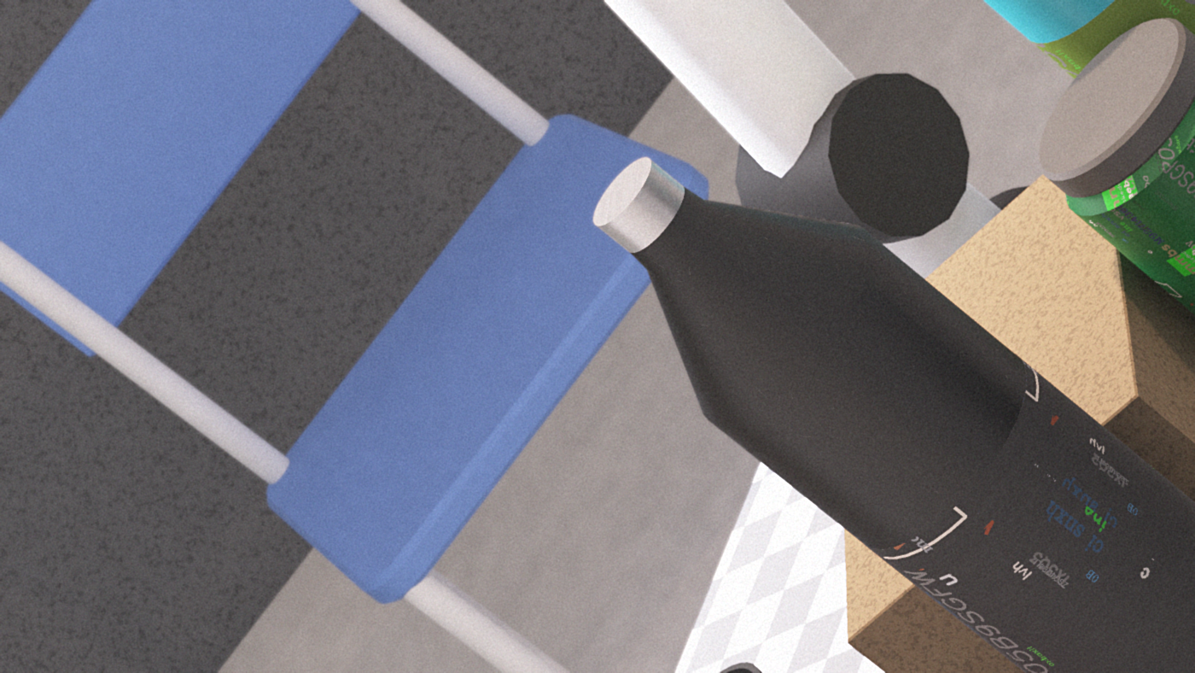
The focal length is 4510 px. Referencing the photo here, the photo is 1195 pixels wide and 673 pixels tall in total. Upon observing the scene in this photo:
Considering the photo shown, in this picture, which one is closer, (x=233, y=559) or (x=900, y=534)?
(x=900, y=534)

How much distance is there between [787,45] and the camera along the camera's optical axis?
1957 millimetres

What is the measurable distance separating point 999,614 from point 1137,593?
0.05m

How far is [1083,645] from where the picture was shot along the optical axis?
1.62m

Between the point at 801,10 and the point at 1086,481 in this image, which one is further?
the point at 801,10

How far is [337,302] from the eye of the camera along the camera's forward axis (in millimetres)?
5241

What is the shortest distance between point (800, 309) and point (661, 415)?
122.93 inches

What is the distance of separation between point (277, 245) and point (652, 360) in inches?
23.71

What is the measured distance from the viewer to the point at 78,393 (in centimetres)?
516.8

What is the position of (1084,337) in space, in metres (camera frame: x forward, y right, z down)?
(1.750, 0.189, 0.001)

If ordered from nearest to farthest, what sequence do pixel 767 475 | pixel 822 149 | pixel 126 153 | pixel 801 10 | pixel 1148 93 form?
pixel 1148 93, pixel 822 149, pixel 767 475, pixel 126 153, pixel 801 10

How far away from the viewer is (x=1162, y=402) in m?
1.70

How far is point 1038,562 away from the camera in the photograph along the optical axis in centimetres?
160.4

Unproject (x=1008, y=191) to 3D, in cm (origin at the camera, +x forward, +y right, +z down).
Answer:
(204.1, 18.6, -6.5)

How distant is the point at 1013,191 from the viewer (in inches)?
80.18

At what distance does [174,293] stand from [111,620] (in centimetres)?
38.8

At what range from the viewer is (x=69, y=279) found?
3931 millimetres
